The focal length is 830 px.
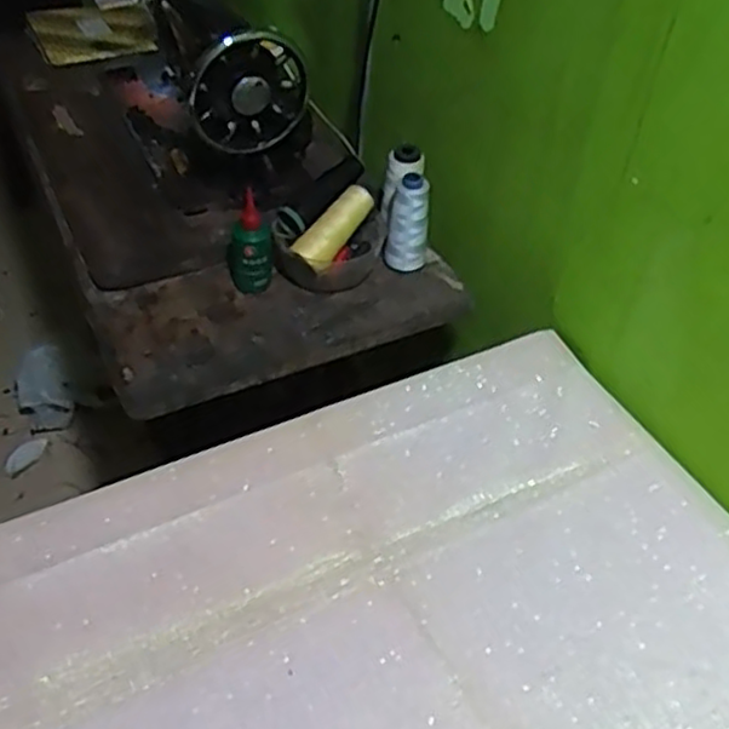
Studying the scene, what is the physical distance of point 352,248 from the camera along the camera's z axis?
0.91 meters

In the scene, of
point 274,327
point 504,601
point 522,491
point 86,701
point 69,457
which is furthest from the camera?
point 69,457

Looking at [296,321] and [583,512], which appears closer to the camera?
[583,512]

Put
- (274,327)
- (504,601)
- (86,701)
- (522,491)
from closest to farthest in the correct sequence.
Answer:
(86,701), (504,601), (522,491), (274,327)

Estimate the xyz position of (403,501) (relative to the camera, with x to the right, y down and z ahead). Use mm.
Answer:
(33, 115, 713)

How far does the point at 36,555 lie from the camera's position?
65.4 cm

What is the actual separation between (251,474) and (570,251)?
36.9 cm

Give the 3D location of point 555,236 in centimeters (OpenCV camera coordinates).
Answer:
(18.9, -12.8, 82.1)

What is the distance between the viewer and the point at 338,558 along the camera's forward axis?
67.6cm

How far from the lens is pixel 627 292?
74.9 centimetres

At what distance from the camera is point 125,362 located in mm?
813

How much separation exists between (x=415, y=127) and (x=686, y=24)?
0.43 metres

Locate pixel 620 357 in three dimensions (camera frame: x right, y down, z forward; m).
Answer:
(0.241, -0.007, 0.790)

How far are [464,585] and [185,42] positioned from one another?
0.76 metres

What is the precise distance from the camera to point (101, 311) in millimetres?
873

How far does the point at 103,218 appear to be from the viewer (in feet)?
3.12

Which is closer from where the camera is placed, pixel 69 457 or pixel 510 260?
pixel 510 260

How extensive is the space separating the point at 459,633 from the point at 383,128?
0.64 m

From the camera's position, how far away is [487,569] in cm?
67.4

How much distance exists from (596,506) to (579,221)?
262 mm

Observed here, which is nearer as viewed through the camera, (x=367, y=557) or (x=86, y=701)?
(x=86, y=701)

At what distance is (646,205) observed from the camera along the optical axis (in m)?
0.69

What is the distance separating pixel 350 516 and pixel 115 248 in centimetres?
43.6
